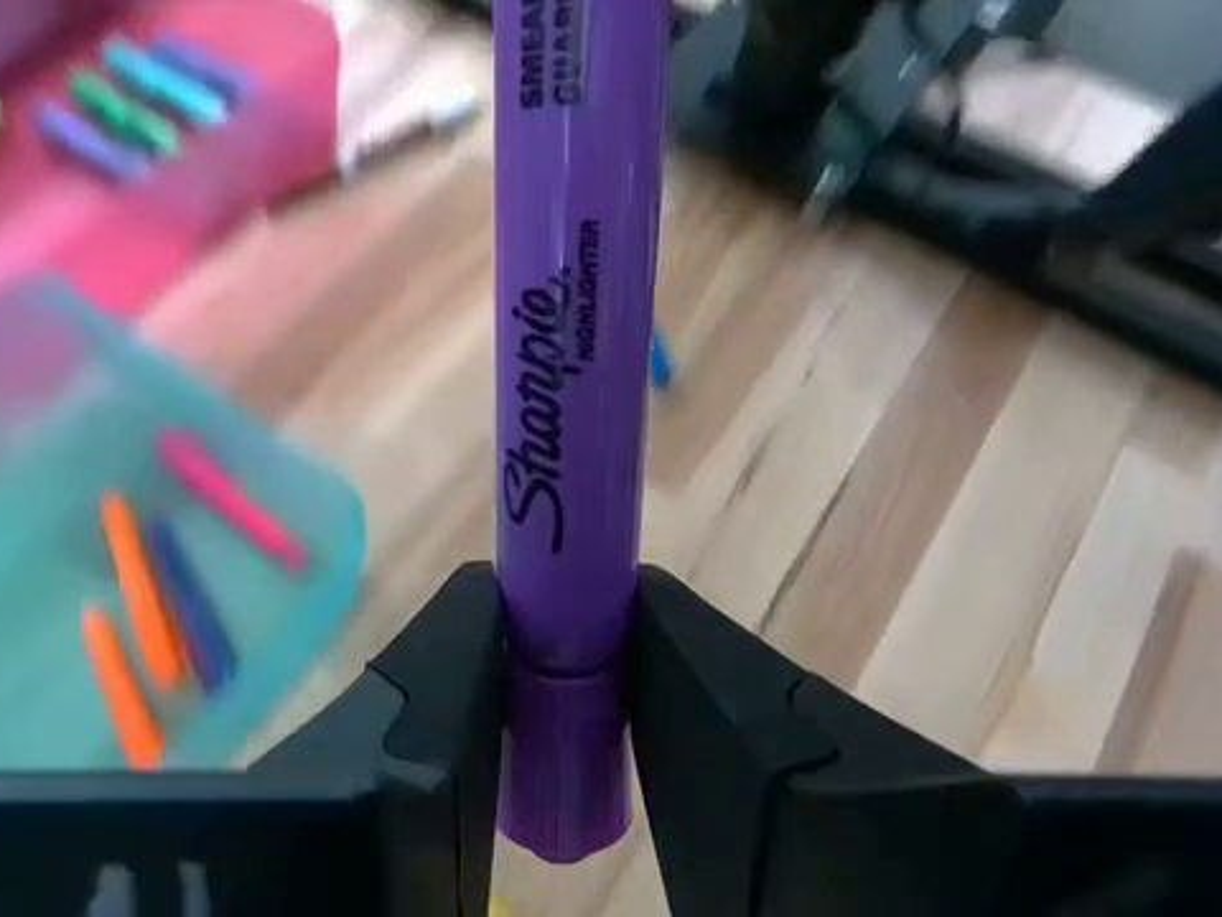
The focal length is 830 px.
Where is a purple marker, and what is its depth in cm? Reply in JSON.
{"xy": [574, 304], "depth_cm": 8.0}
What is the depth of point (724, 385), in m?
0.39
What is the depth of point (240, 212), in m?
0.42
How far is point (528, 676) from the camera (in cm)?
9.1
